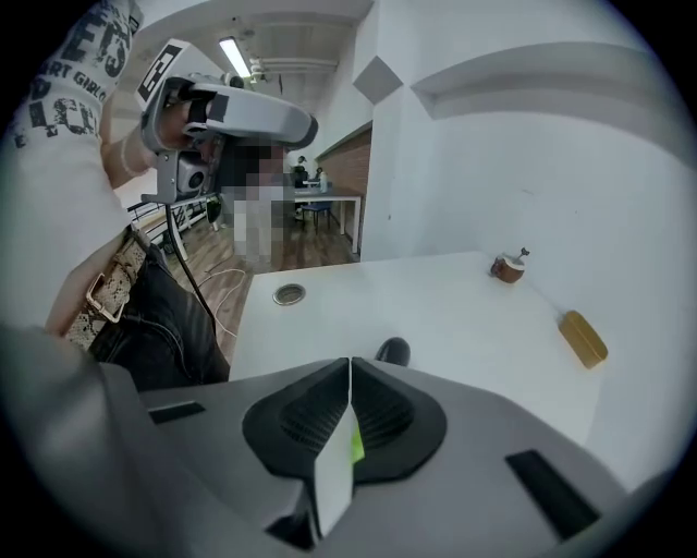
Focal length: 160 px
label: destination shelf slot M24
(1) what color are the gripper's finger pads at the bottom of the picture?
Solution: black
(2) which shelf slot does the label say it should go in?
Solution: slot M24
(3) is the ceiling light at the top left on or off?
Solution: the ceiling light is on.
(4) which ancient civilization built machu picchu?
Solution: the inca built machu picchu in the 15th century.
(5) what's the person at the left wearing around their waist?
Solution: a belt with a metal buckle
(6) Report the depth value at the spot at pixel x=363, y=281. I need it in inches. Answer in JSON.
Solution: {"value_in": 15.2}
